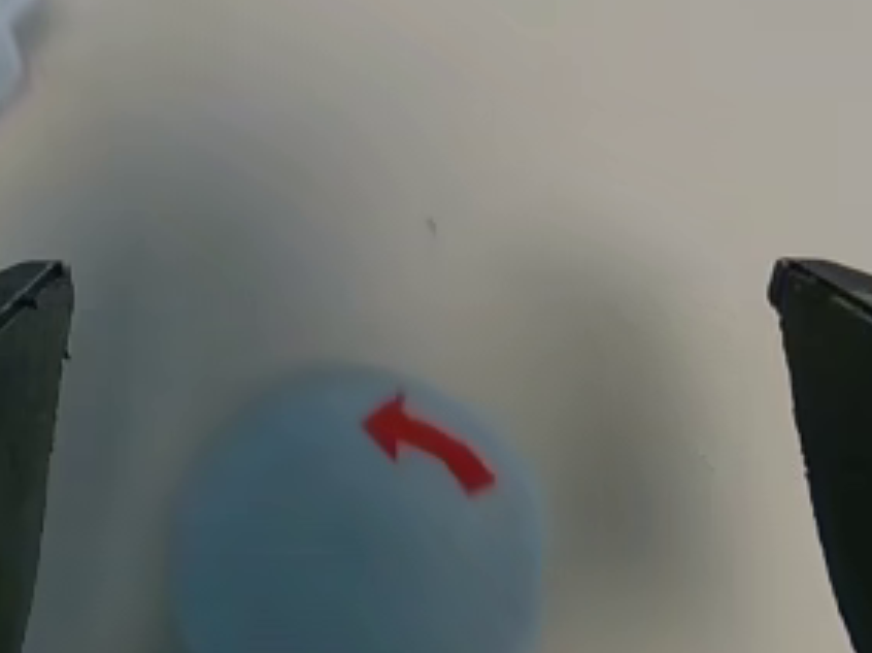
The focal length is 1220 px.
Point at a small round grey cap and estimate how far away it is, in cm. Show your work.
Pixel: (360, 561)
Edge pixels: (178, 498), (531, 639)
Apparent size = sqrt((531 - 178)**2 + (639 - 498)**2) = 380 px
True size ~ 5.3 cm
Distance = focal length * true size / apparent size = 1220 * 5.3 / 380 = 17.0 cm
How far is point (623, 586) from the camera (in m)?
0.163
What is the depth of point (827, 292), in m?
0.113
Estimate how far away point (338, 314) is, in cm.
18.8
